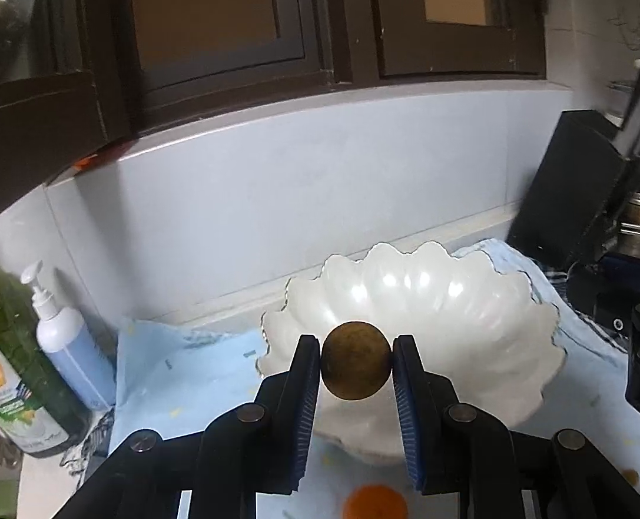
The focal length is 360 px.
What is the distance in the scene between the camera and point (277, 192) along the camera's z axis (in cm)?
38.4

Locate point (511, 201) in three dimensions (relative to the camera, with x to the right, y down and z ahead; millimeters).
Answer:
(308, -94, 520)

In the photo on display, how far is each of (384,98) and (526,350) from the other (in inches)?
12.19

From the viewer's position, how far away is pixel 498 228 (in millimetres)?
508

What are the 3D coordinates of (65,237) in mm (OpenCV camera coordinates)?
(-274, -21, 316)

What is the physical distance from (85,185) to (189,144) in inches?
4.63

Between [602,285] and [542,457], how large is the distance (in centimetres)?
9.3

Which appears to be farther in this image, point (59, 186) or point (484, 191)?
point (484, 191)

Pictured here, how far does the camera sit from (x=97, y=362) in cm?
32.7

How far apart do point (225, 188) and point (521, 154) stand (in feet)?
1.43

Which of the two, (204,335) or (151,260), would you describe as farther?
(204,335)

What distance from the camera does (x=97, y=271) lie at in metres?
0.35

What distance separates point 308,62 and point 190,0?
0.20 meters

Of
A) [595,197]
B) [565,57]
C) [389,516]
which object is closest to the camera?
[389,516]

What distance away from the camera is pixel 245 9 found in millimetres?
405

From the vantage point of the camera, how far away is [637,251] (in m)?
0.41

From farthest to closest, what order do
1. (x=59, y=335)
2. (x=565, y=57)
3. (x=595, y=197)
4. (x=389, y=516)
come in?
(x=565, y=57) → (x=595, y=197) → (x=59, y=335) → (x=389, y=516)

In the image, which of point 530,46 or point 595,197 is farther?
point 530,46

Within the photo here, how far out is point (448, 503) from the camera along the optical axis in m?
0.22

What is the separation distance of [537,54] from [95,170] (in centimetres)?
69.3

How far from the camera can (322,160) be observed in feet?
1.27

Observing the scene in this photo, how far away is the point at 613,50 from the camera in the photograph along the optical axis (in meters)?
0.41

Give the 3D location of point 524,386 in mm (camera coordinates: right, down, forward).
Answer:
(174, 112, 263)
